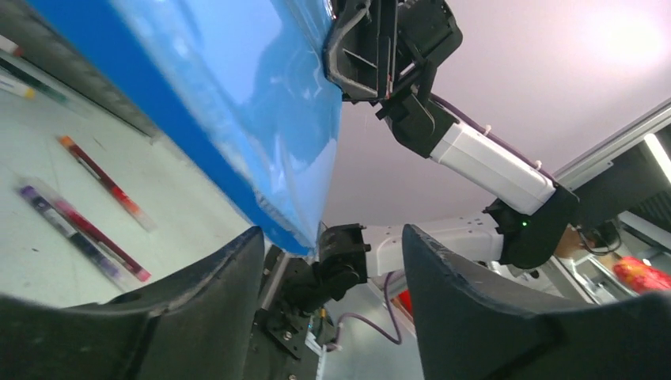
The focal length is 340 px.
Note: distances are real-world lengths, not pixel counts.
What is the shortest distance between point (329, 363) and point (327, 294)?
0.117 meters

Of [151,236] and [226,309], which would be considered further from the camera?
[151,236]

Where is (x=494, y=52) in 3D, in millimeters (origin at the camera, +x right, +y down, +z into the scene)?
(311, -273, 665)

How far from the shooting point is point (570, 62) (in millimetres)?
659

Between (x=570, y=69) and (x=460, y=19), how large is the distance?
0.242 meters

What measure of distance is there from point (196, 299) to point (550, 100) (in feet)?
2.612

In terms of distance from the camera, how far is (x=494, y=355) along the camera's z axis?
0.063 metres

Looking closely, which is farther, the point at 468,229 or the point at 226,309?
the point at 468,229

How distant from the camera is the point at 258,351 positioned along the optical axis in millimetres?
413

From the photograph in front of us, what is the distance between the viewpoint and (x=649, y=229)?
375.9cm

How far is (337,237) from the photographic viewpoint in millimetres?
493

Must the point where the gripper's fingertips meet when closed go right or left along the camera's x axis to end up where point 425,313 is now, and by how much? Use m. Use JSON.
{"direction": "right", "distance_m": 0.031}

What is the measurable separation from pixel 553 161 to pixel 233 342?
2.647 ft

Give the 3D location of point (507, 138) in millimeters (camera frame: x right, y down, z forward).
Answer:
(362, -113, 719)

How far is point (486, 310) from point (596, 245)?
112.9 centimetres

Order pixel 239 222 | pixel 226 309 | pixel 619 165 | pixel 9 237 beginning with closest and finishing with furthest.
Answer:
pixel 226 309, pixel 9 237, pixel 239 222, pixel 619 165

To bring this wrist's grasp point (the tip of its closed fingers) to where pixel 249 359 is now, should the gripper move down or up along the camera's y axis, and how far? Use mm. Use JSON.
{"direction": "down", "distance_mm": 178}

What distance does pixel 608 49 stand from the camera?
646mm

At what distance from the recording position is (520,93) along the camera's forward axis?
27.04 inches

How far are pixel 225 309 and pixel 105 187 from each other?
37.5 centimetres

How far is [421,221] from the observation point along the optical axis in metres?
0.820

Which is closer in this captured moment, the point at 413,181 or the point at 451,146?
the point at 451,146

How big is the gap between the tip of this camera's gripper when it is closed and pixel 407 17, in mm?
274

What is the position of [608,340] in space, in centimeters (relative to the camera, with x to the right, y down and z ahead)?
(3.3, 1.8, 4.1)

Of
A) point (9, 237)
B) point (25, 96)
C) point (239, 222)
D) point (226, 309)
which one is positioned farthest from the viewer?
point (239, 222)

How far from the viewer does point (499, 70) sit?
26.60 inches

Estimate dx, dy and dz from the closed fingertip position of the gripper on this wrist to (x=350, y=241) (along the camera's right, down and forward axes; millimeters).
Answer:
(20, 54, 334)
